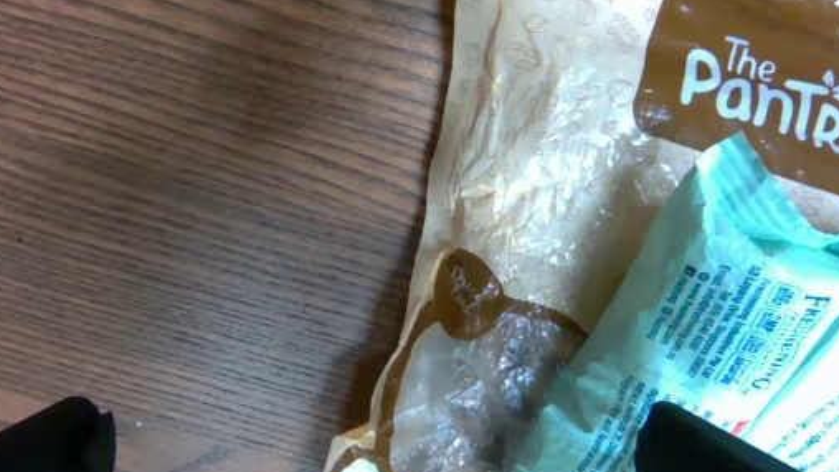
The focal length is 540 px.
(1) In a top-to-bottom list of what's in the photo, would the teal packet at (755,339) be placed ahead of the brown pouch at (540,190)?
Solution: no
(2) If the gripper ignored the item closer to the image's top edge, which of the brown pouch at (540,190) or the teal packet at (755,339) would it pick?
Solution: the teal packet
(3) Imagine a barrier running down the left edge of the frame. Which would be nearer to it sideways, the brown pouch at (540,190) or the teal packet at (755,339)?
Solution: the brown pouch
(4) If a robot told to pick up whichever of the brown pouch at (540,190) or the teal packet at (755,339) is on the left grabbed the wrong one, which did it grab?
Solution: the teal packet
